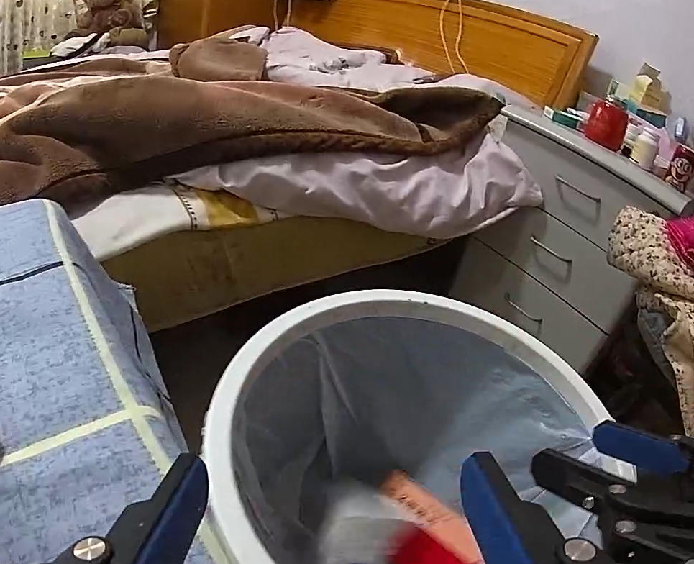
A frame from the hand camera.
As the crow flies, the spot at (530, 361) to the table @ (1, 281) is 14.9 in.
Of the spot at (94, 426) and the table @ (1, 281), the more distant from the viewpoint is the table @ (1, 281).
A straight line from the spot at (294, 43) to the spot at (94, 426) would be 63.5 in long.
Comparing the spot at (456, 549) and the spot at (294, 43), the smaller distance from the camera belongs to the spot at (456, 549).
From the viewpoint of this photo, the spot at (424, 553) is 10.0 in away.
